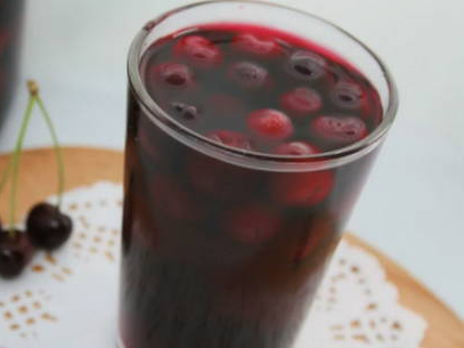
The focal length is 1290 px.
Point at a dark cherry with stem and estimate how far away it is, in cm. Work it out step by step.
Position in the image: (14, 239)
Endpoints: (7, 277), (30, 81)
Span in the image = sqrt((30 - 7)^2 + (277 - 81)^2) = 197 px
Physical span ≈ 7.1 cm
Depth = focal length * physical span / span in the image = 1290 * 7.1 / 197 = 46.5 cm
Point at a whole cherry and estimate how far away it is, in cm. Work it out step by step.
Position in the image: (48, 226)
Endpoints: (33, 207), (62, 244)
Span in the image = sqrt((62 - 33)^2 + (244 - 207)^2) = 47 px
Physical span ≈ 1.7 cm
Depth = focal length * physical span / span in the image = 1290 * 1.7 / 47 = 46.7 cm
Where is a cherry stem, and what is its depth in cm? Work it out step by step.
Position in the image: (18, 159)
Endpoints: (11, 235), (30, 83)
Span in the image = sqrt((30 - 11)^2 + (235 - 83)^2) = 153 px
Physical span ≈ 5.7 cm
Depth = focal length * physical span / span in the image = 1290 * 5.7 / 153 = 48.1 cm
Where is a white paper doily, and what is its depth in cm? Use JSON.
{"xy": [90, 294], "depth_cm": 46.6}
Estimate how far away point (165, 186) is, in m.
0.386
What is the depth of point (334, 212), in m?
0.392
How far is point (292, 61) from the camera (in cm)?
40.8
